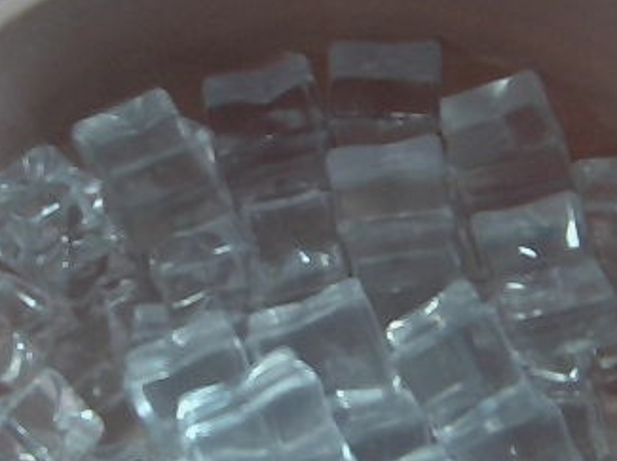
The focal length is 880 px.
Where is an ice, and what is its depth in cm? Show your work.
Pixel: (384, 84)
Edge pixels: (329, 92), (439, 92)
Span in the image = 439 - 329 = 110 px
Real span ≈ 2.2 cm
Depth = focal length × real span / span in the image = 880 × 2.2 / 110 = 17.6 cm
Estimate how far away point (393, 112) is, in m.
0.175
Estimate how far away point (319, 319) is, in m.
0.171
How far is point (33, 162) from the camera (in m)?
0.165
